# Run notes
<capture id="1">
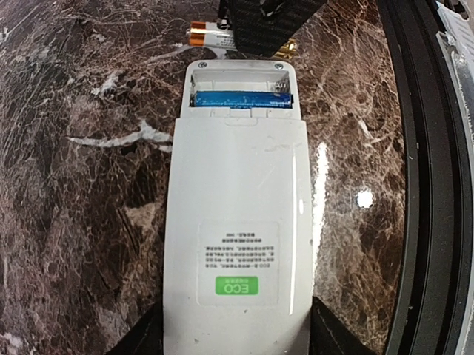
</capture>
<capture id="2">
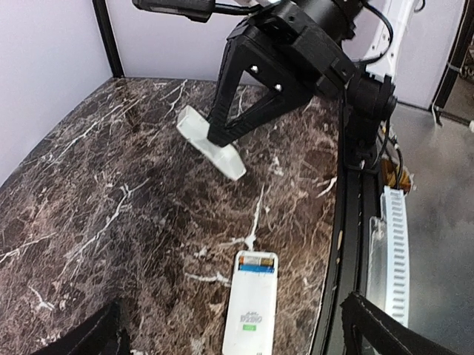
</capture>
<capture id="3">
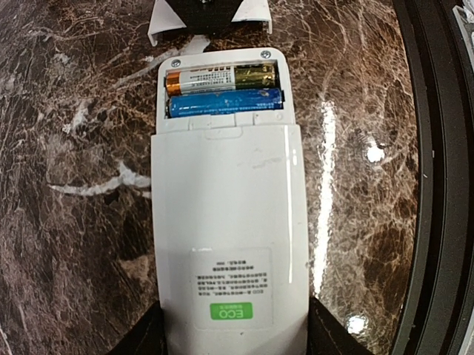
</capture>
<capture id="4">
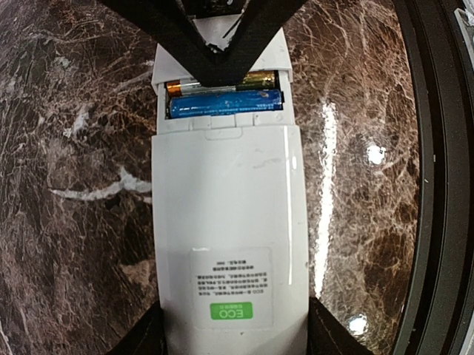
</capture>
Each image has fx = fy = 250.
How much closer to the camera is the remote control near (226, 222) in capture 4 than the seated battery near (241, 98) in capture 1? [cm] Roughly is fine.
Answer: 2 centimetres.
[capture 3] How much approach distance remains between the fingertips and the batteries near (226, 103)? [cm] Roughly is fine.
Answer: 3 centimetres.
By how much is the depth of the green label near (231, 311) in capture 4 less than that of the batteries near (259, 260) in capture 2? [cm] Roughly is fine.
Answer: 23 centimetres.
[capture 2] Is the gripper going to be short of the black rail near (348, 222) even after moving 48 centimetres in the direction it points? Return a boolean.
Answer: False
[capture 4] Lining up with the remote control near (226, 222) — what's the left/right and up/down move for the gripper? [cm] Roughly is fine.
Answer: Left: 0 centimetres; up: 4 centimetres.
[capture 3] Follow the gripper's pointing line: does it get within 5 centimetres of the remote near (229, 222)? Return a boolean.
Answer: True
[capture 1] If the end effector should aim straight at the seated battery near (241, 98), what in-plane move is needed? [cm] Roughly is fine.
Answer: Right: 0 centimetres; up: 8 centimetres.
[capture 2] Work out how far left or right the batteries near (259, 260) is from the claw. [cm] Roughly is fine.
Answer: Right: 3 centimetres.
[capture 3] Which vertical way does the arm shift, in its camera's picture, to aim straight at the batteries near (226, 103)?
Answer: Up.
